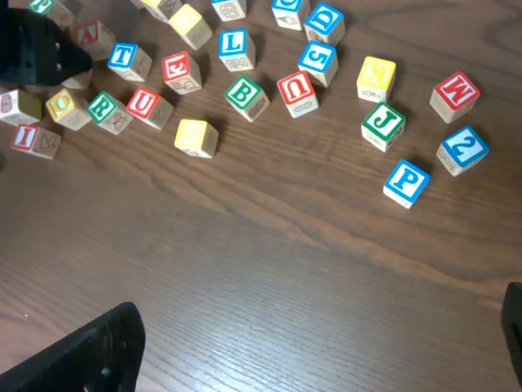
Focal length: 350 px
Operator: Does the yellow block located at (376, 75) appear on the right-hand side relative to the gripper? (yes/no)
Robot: Yes
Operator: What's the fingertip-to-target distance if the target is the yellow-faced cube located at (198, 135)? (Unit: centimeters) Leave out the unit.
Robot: 29.7
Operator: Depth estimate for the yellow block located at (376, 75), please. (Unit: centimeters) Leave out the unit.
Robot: 33.3
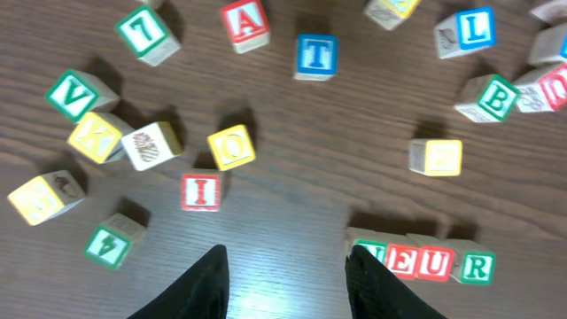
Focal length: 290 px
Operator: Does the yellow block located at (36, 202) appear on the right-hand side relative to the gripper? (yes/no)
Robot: No
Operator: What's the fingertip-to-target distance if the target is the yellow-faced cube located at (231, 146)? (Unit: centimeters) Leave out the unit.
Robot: 14.6
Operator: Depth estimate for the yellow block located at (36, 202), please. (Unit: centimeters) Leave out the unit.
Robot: 22.1
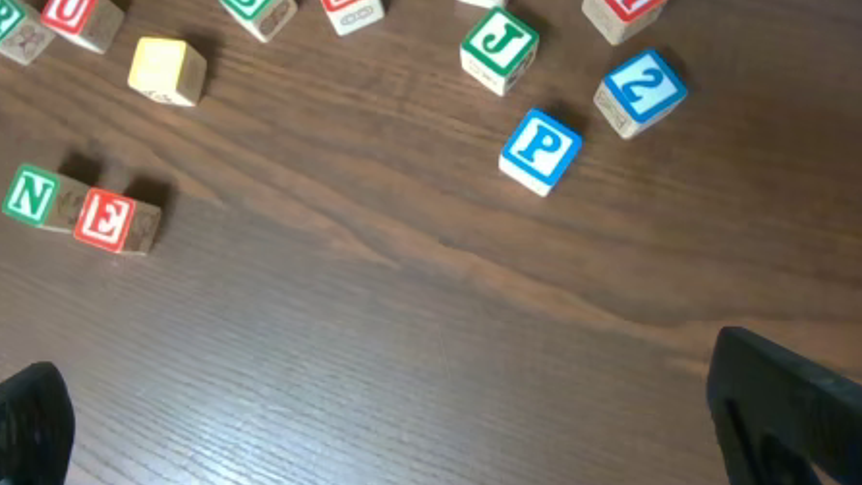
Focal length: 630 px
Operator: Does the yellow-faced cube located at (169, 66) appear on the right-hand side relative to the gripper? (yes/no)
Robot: No
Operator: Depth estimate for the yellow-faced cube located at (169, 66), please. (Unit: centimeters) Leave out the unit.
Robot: 35.3
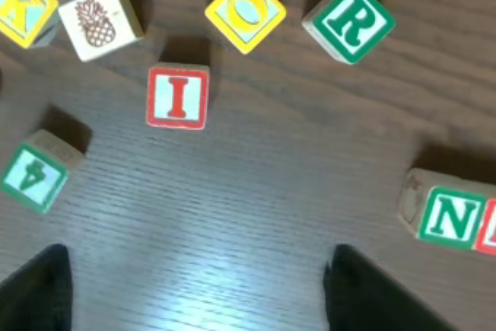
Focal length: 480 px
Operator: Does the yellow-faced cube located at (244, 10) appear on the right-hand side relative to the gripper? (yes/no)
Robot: Yes
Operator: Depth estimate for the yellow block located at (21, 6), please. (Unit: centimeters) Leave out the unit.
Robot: 23.3
